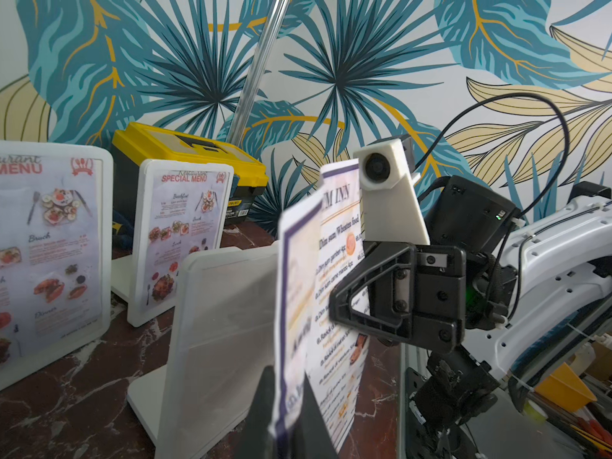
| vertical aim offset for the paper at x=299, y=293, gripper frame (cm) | up 3.6 |
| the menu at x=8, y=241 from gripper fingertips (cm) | 27.2 |
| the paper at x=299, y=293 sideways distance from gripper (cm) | right 0.5 |
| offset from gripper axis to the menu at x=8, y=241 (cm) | left 23.7 / down 2.2 |
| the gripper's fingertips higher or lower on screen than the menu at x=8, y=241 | lower |
